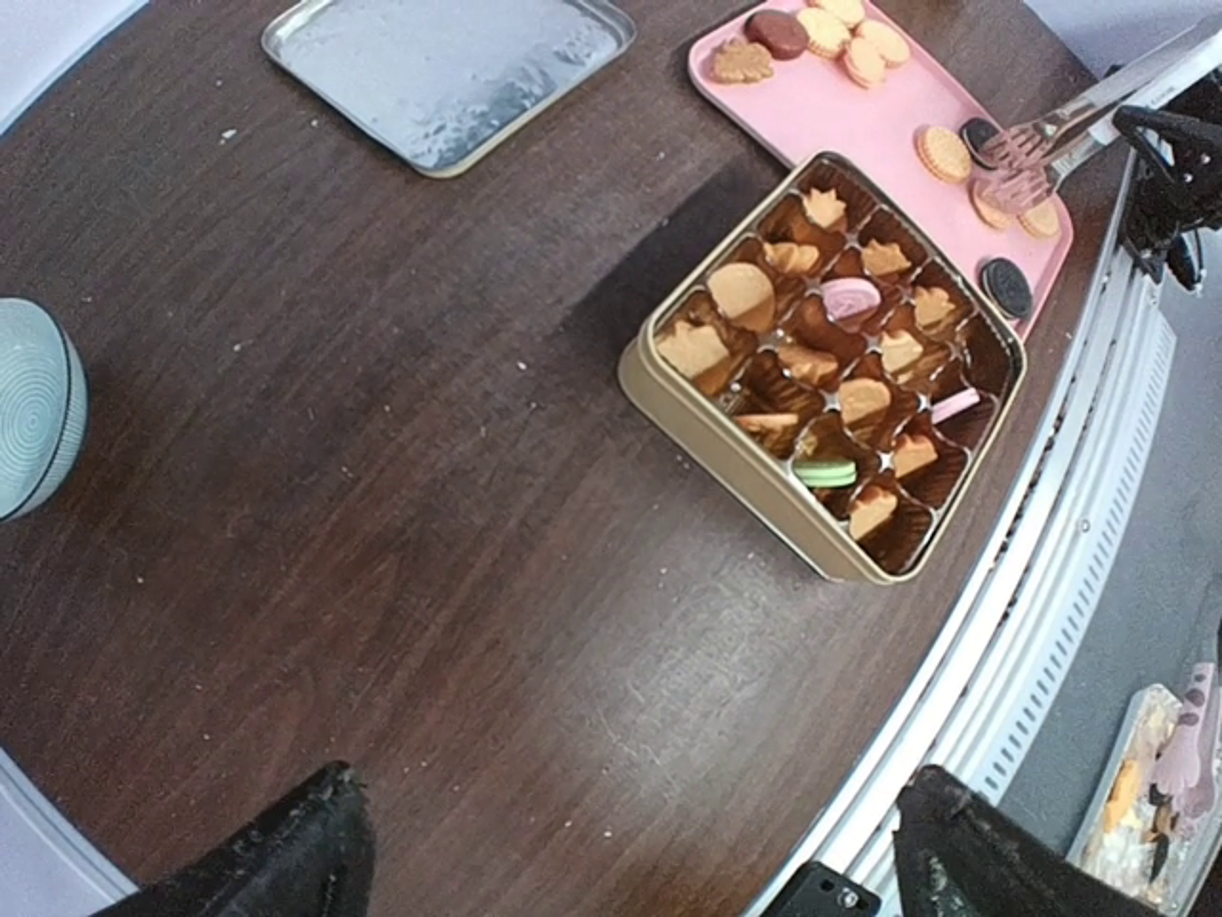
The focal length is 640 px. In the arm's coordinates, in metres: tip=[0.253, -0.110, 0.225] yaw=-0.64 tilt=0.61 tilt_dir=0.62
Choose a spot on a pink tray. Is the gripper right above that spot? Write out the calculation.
Pink tray: at (804, 113)
Where the gripper would land: (540, 653)
Error right in the image ≈ 0.165 m
Error up in the image ≈ 0.346 m
Image right, in the arm's axes = (cos(yaw), sin(yaw)) = (cos(-0.64), sin(-0.64)) = (0.802, -0.597)
Image up, in the arm's axes = (-sin(yaw), cos(yaw)) = (0.597, 0.802)
Move = error right * image right + error up * image up = 0.165 * (0.802, -0.597) + 0.346 * (0.597, 0.802) = (0.339, 0.179) m
New position = tip + move = (0.253, -0.110) + (0.339, 0.179) = (0.592, 0.069) m
Length of the move = sqrt(0.339^2 + 0.179^2) = 0.383 m
Lined up (within 0.02 m)? 0.383 >= 0.02, so no
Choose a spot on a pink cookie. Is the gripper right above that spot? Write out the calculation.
Pink cookie: at (850, 297)
Where the gripper would land: (540, 653)
Error right in the image ≈ 0.156 m
Error up in the image ≈ 0.185 m
Image right, in the arm's axes = (cos(yaw), sin(yaw)) = (cos(-0.64), sin(-0.64)) = (0.802, -0.597)
Image up, in the arm's axes = (-sin(yaw), cos(yaw)) = (0.597, 0.802)
Move = error right * image right + error up * image up = 0.156 * (0.802, -0.597) + 0.185 * (0.597, 0.802) = (0.236, 0.055) m
New position = tip + move = (0.253, -0.110) + (0.236, 0.055) = (0.489, -0.055) m
Length of the move = sqrt(0.236^2 + 0.055^2) = 0.242 m
Lined up (within 0.02 m)? 0.242 >= 0.02, so no
